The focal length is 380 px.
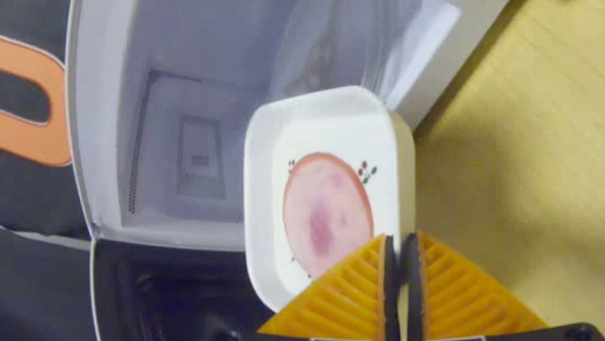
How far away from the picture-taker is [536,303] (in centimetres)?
17.6

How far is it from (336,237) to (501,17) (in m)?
0.19

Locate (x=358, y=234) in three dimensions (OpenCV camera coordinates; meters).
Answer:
(0.026, 0.037, 0.183)

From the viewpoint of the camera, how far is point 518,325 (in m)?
0.08

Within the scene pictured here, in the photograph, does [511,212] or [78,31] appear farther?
[511,212]

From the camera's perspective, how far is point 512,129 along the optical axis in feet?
0.66

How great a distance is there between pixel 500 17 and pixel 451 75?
5.8cm

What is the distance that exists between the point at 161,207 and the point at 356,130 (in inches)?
8.83

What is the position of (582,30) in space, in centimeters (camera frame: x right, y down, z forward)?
(15.5, -8.2, 15.1)

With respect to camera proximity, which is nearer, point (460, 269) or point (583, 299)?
point (460, 269)

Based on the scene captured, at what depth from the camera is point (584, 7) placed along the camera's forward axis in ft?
0.48

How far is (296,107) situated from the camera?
23.2 cm

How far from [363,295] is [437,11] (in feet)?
0.63

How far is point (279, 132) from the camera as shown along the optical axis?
259mm

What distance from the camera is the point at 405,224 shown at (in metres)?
0.15

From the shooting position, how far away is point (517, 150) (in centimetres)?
19.8

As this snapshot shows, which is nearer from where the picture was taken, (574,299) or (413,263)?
(413,263)
